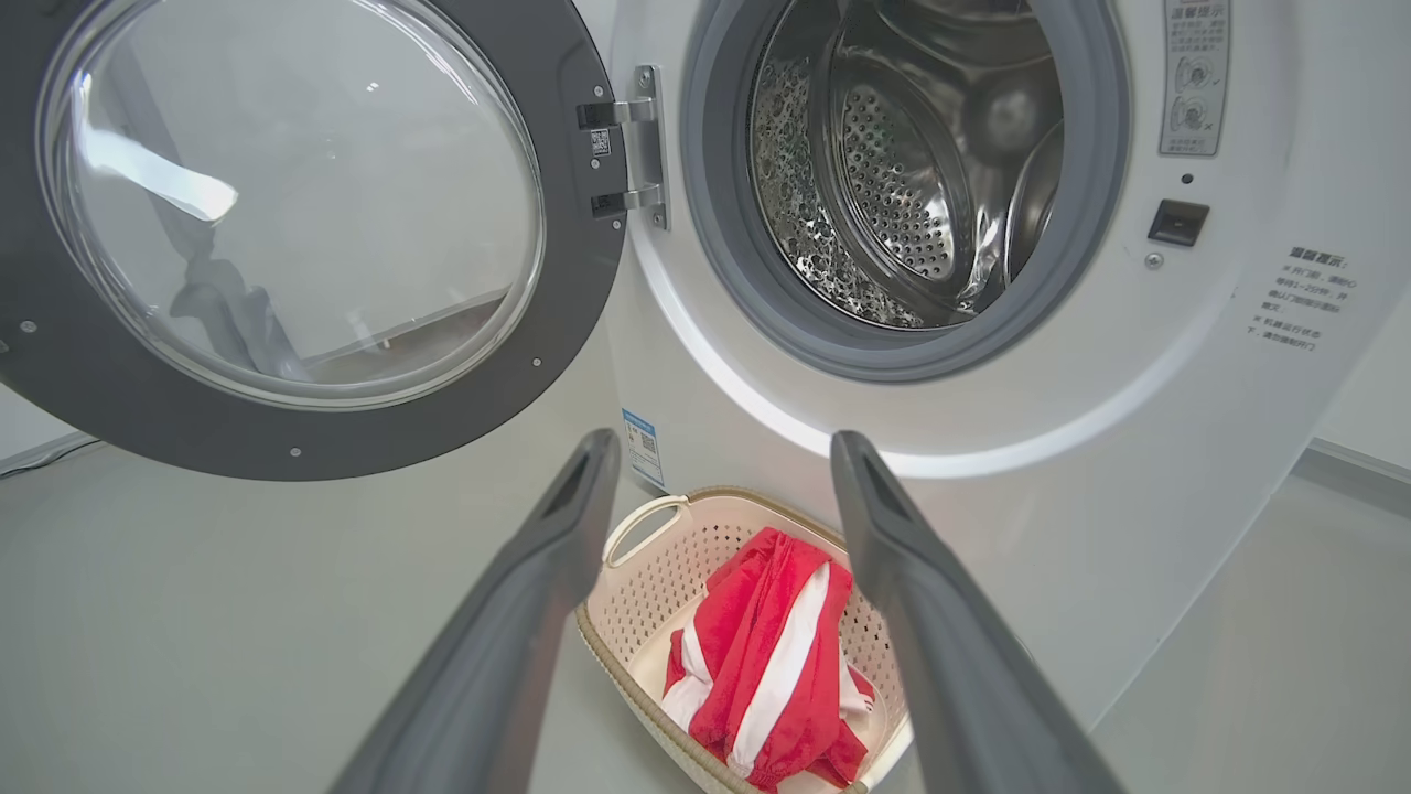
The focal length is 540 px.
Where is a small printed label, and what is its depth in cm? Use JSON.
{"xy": [1187, 141], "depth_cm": 25.3}
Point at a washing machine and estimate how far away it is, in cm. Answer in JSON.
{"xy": [982, 229], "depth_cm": 68.3}
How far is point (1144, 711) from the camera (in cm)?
51.5
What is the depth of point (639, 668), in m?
0.553
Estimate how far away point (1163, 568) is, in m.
0.339
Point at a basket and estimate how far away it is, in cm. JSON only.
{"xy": [648, 591], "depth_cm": 56.2}
